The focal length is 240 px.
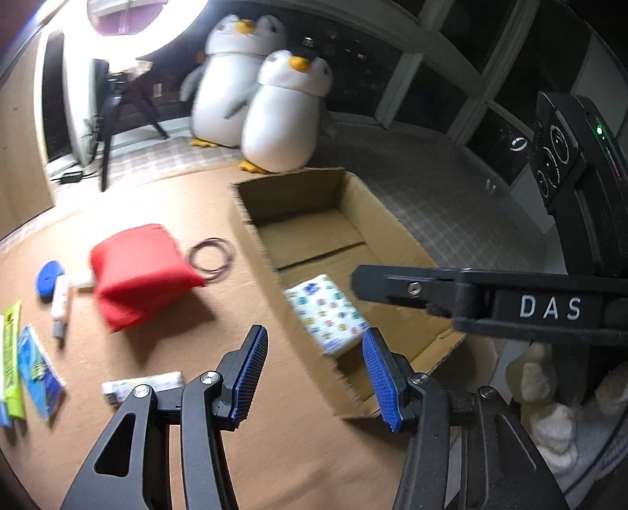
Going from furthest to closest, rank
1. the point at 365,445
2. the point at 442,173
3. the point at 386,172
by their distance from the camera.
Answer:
the point at 442,173, the point at 386,172, the point at 365,445

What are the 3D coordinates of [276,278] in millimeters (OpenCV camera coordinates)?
(-31, 9, 192)

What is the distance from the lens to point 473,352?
0.28 meters

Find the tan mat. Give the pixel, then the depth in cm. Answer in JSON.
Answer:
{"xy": [165, 345], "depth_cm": 18.6}

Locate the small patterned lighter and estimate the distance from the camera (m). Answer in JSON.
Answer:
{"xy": [163, 380], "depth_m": 0.159}

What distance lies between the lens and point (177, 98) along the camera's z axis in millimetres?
346

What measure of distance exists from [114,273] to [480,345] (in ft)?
1.50

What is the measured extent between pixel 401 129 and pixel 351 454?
3.424ft

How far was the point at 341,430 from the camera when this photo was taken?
186mm

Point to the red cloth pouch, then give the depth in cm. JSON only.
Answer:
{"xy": [137, 275], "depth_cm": 16.5}

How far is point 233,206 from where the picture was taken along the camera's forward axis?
0.24 meters

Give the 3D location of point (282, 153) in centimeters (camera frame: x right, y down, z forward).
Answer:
(-5.0, -17.3, 33.7)

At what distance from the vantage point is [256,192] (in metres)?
0.27

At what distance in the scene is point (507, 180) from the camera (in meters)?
0.97

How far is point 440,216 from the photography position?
0.48 m

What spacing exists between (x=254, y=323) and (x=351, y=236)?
0.18 m

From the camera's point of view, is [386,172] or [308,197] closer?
[308,197]

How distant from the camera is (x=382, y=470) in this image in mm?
166

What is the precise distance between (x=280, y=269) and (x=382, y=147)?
1.784 ft

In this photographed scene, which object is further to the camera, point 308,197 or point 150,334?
point 308,197
